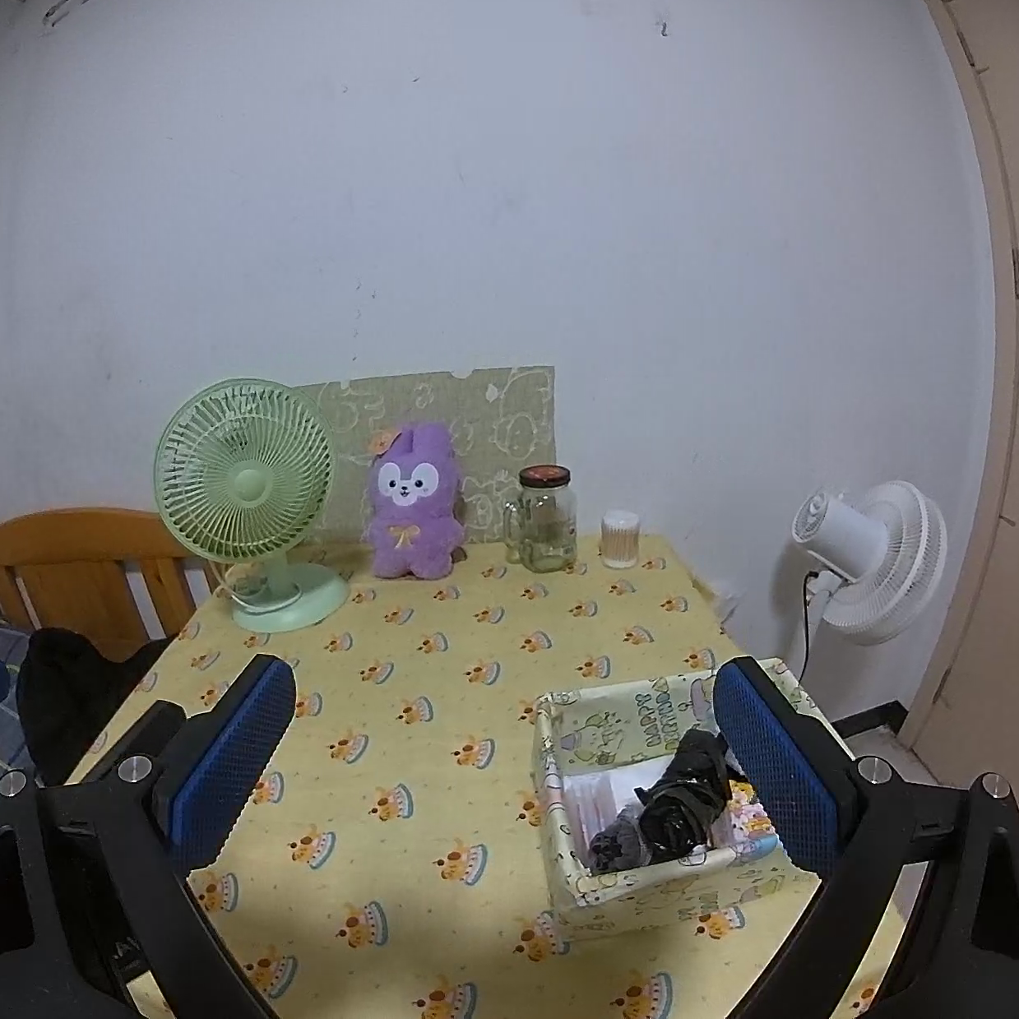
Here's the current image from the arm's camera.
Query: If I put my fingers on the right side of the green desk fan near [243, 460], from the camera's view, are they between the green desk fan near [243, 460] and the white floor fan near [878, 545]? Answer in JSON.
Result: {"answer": "yes"}
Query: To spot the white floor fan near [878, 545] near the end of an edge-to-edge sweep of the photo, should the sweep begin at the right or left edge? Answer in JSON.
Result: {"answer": "left"}
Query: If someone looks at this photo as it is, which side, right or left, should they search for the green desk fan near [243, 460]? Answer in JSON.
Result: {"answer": "left"}
